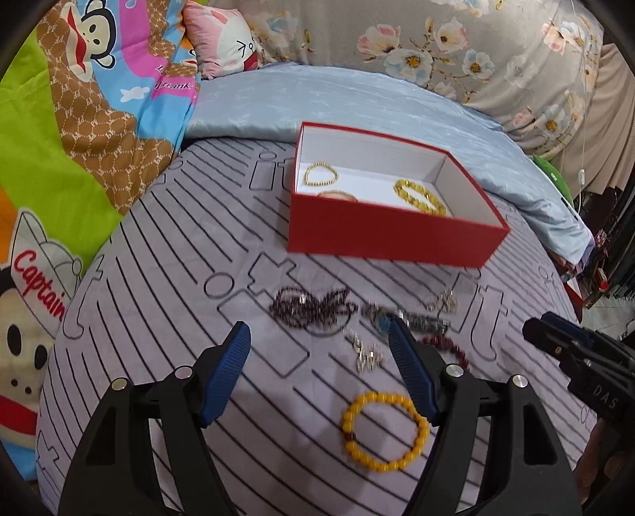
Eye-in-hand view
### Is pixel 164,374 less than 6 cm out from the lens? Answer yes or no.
no

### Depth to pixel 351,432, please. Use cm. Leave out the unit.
12.9

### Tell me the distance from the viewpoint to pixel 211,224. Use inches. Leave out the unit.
9.1

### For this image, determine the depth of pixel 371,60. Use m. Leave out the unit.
0.794

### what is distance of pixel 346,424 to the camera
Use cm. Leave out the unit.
13.2

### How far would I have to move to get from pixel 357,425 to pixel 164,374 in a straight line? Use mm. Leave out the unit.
139

